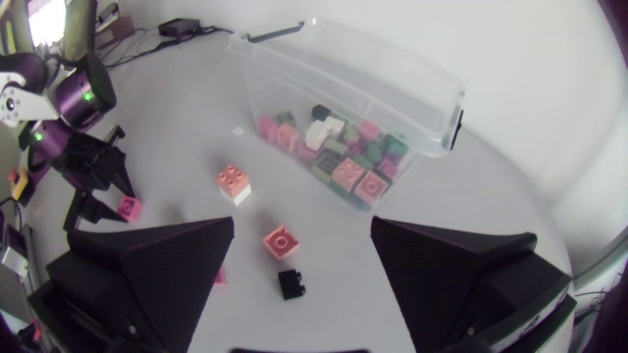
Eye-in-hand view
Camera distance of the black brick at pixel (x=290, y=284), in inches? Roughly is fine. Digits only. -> 8
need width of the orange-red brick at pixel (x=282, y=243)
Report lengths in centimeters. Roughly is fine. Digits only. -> 3
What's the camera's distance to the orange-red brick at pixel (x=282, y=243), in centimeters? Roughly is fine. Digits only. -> 25
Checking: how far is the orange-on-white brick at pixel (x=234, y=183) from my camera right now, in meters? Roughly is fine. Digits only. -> 0.27
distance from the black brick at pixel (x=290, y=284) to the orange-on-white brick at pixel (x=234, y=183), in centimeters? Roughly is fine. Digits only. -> 14
